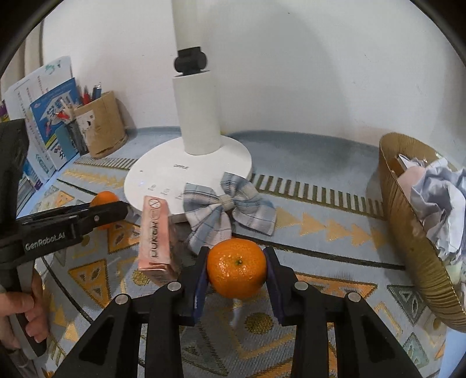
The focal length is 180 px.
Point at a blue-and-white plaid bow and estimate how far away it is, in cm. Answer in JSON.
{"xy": [204, 209], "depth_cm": 14.6}
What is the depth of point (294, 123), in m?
0.24
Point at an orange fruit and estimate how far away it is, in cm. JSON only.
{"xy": [236, 264], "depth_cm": 9.5}
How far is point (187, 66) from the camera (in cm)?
15.5
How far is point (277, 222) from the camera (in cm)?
15.8
